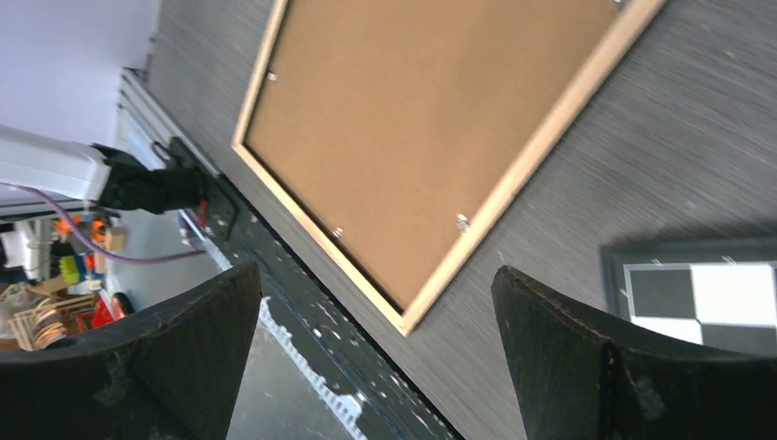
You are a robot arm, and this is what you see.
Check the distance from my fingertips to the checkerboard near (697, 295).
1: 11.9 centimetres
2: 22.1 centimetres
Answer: 2
